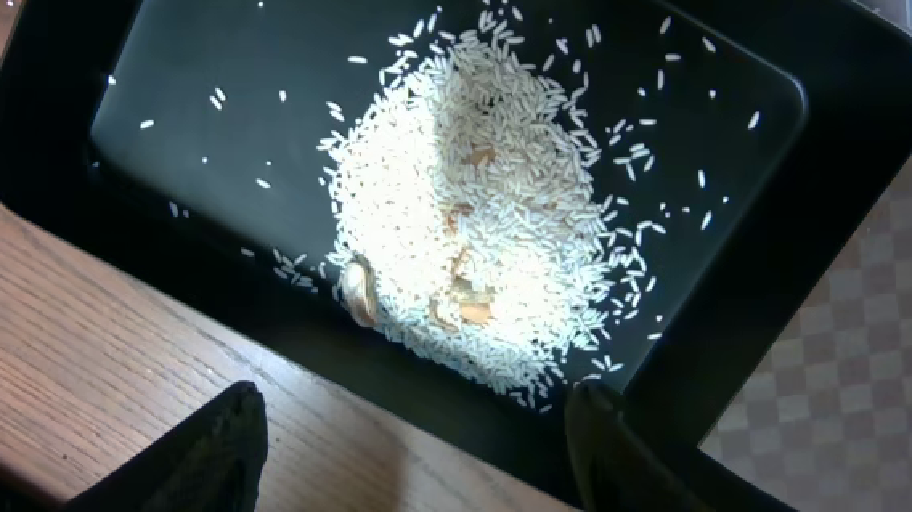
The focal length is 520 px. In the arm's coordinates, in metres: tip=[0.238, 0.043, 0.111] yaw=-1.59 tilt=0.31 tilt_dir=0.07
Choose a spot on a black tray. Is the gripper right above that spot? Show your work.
Black tray: pixel (830, 77)
Going straight down, the gripper lands at: (417, 265)
Offset right in the image ≈ 0.147 m
Offset up in the image ≈ 0.074 m
Image right, in the arm's axes = (cos(yaw), sin(yaw)) = (cos(-1.59), sin(-1.59)) = (-0.019, -1.000)
Image up, in the arm's axes = (-sin(yaw), cos(yaw)) = (1.000, -0.019)
Move = offset right · image right + offset up · image up = 0.147 · (-0.019, -1.000) + 0.074 · (1.000, -0.019) = (0.071, -0.148) m
Goal = tip + move = (0.238, 0.043) + (0.071, -0.148) = (0.309, -0.105) m
Length of the move = √(0.071² + (-0.148)²) = 0.164 m
Lined up (within 0.02 m)? 0.164 ≥ 0.02, so no
